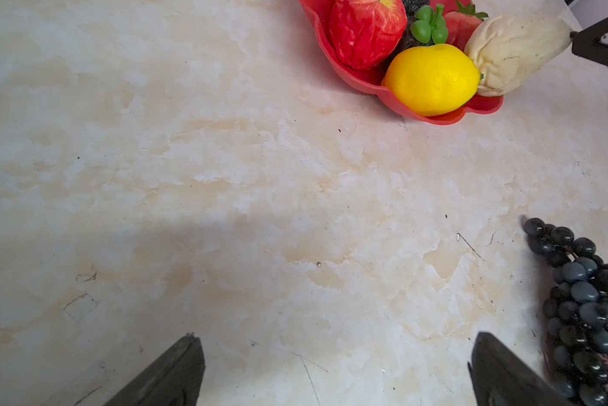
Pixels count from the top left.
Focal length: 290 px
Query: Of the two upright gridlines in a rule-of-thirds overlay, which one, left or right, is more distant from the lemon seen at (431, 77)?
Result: left
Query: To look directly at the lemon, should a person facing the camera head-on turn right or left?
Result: left
